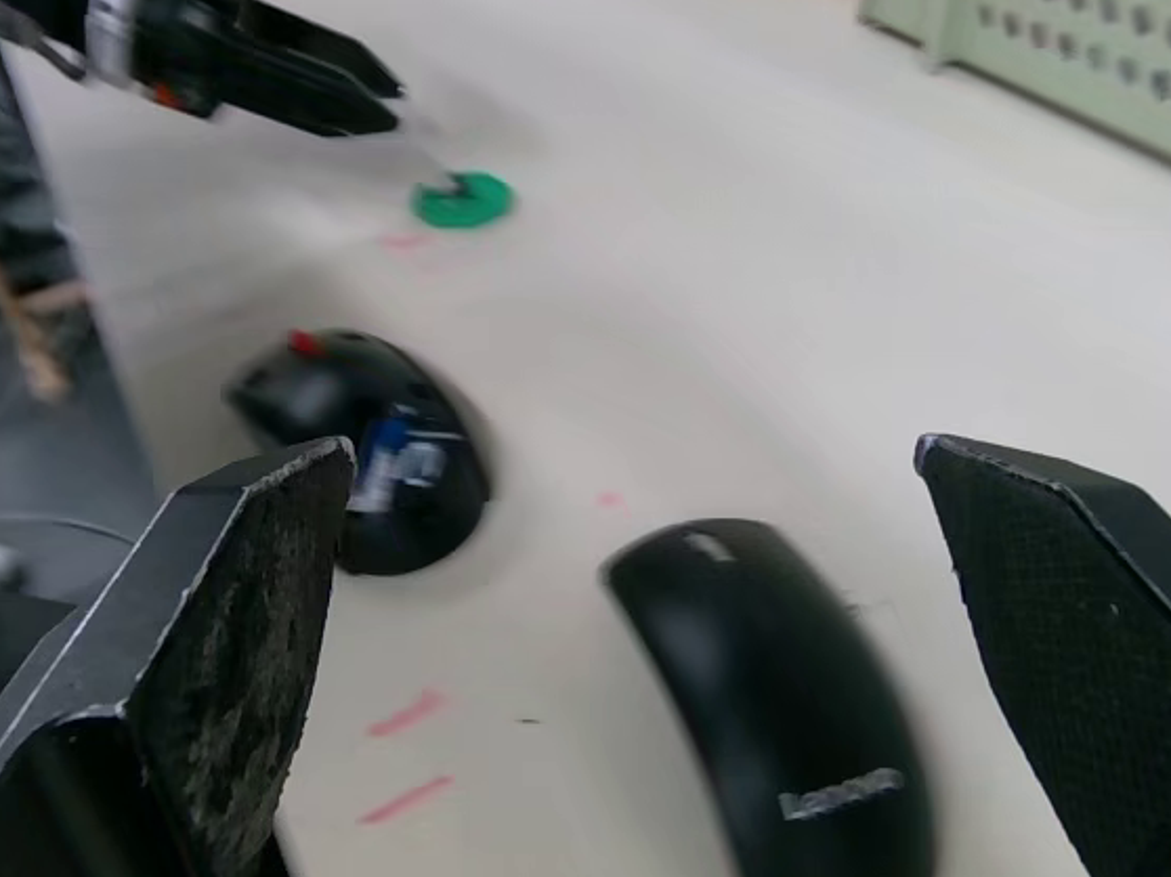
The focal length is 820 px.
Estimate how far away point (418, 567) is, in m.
0.244
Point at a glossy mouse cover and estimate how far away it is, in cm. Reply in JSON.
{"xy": [777, 685], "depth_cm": 19.1}
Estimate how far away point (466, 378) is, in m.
0.305
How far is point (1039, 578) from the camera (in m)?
0.078
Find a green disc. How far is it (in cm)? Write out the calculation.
Location: (483, 198)
Edge pixels: (412, 200), (511, 200)
Size in pixels = 511 − 412 = 99 px
Real size ≈ 4.7 cm
Depth = focal length × real size ÷ size in pixels = 820 × 4.7 ÷ 99 = 38.9 cm
